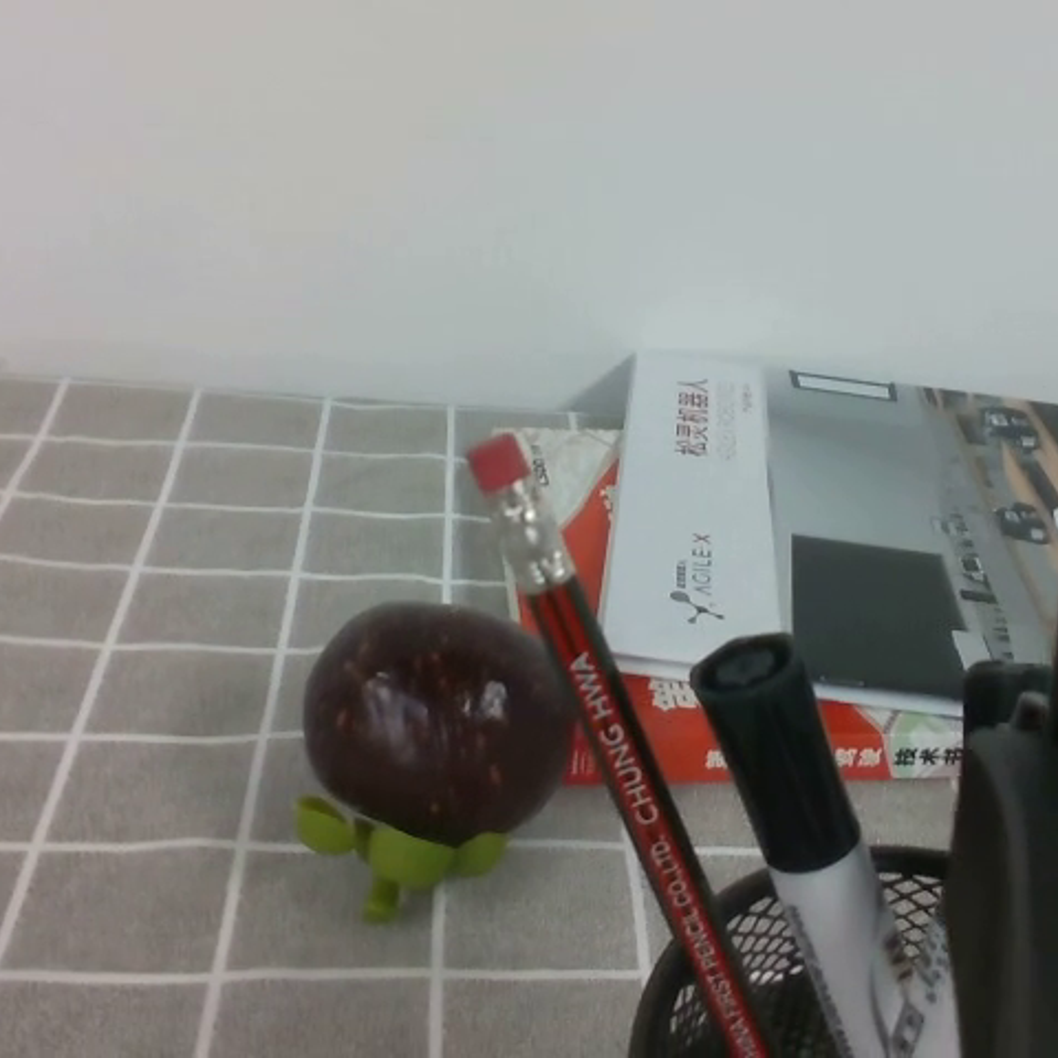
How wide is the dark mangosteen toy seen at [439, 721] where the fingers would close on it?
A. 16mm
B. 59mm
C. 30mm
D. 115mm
B
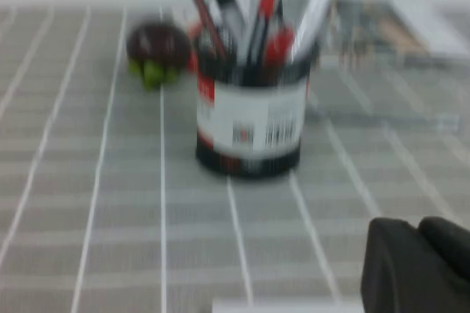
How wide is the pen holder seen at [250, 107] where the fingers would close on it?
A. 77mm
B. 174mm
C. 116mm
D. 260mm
A
